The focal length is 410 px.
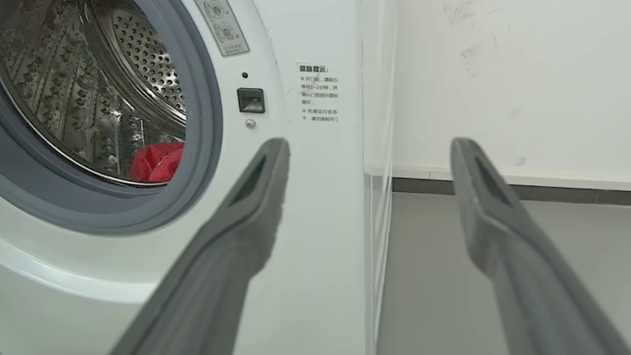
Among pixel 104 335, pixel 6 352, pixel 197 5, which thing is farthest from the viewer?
pixel 6 352

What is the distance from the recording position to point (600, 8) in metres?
0.717

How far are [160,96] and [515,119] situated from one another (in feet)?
2.476

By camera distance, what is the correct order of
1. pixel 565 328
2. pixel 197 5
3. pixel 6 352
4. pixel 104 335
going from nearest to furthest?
pixel 565 328, pixel 197 5, pixel 104 335, pixel 6 352

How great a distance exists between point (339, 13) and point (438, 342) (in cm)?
60.0

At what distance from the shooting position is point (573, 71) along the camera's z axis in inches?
31.13

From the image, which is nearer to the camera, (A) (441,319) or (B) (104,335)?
(B) (104,335)

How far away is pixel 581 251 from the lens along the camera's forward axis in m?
0.821

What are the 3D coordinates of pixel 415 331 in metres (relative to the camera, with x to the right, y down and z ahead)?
(0.171, 0.261, 0.716)

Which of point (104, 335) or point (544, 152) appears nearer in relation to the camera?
point (104, 335)

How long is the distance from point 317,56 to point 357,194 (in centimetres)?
12.7

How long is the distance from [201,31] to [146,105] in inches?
20.63

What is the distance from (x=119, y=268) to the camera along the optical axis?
0.520 m

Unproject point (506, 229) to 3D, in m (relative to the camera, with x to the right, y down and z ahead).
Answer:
(0.039, 0.011, 0.081)

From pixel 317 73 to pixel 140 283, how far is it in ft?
1.174

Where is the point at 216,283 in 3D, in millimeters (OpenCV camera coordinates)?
(-17, 18, 74)

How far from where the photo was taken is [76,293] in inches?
20.91

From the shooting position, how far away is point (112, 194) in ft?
1.776

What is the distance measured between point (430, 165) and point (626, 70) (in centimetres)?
47.5

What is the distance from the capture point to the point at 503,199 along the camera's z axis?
88 mm

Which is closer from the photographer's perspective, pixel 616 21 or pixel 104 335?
pixel 104 335

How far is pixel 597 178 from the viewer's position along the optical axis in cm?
89.5

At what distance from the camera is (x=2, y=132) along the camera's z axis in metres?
0.518
